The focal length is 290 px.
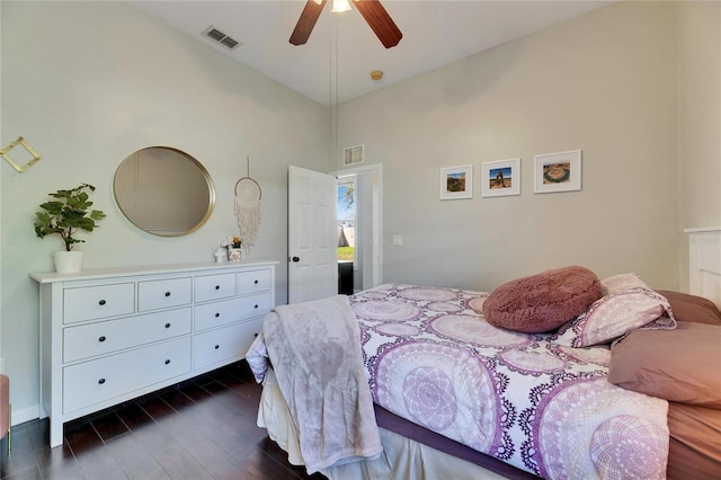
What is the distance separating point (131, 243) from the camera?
2.34 m

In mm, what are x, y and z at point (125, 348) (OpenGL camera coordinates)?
(-1583, -733, -1951)

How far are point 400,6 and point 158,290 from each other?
2.89 metres

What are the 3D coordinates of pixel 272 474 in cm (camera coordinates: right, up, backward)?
(-45, -118, -146)

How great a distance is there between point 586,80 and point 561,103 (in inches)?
8.9

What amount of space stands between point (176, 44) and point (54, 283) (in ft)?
7.29

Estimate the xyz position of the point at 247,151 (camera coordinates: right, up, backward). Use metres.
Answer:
(-1.25, 0.97, -3.19)

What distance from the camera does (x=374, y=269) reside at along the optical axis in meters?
3.84

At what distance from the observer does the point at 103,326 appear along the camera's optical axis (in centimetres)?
185

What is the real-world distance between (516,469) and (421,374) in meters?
0.42

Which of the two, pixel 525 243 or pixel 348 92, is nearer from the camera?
pixel 525 243

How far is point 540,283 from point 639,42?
233cm

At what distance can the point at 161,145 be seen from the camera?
251 centimetres

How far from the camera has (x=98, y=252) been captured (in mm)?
2174

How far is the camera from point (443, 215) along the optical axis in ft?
10.7

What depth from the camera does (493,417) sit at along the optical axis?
1.01 m

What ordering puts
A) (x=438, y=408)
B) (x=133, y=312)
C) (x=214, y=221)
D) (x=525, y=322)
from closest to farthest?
(x=438, y=408) < (x=525, y=322) < (x=133, y=312) < (x=214, y=221)

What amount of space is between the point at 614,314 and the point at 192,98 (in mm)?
3461

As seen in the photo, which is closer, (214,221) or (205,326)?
(205,326)

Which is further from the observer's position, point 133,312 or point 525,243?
point 525,243

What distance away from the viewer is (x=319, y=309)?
5.23 ft

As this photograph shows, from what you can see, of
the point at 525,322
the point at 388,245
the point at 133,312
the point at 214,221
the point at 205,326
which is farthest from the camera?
the point at 388,245

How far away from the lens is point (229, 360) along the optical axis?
2.54 meters
